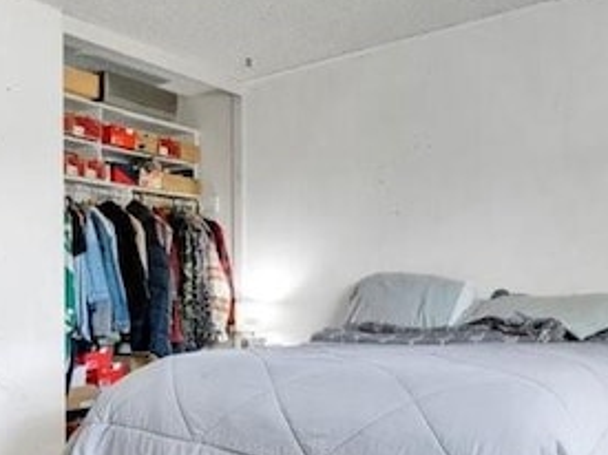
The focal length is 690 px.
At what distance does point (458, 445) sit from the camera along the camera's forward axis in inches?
56.6

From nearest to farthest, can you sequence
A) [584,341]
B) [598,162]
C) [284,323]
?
[584,341]
[598,162]
[284,323]

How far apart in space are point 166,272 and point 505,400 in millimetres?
2492

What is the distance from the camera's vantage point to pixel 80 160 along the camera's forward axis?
12.0 feet

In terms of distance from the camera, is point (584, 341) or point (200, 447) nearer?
point (200, 447)

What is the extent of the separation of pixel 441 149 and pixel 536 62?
577 mm

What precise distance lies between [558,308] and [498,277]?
0.53 metres

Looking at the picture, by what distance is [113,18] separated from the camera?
348cm

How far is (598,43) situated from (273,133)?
1828 millimetres

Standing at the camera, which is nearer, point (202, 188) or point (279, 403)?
point (279, 403)

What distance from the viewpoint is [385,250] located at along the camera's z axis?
3903 millimetres

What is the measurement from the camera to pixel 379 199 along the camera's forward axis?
3966 mm

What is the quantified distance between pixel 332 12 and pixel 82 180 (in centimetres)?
152

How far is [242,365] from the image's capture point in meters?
1.95

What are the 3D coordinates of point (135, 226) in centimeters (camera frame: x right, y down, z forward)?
(-93, 0, 369)

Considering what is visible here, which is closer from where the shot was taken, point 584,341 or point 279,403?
point 279,403

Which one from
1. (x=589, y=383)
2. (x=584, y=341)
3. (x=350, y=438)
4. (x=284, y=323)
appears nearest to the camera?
(x=350, y=438)

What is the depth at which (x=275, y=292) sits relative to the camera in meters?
4.28

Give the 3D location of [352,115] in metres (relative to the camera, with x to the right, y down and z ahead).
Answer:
(0.25, -0.61, 4.13)

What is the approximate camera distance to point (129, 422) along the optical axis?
190 cm

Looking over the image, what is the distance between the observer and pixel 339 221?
4.09m

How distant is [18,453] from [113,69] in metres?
2.37

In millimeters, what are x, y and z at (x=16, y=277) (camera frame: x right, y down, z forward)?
(-1282, 221, 2916)
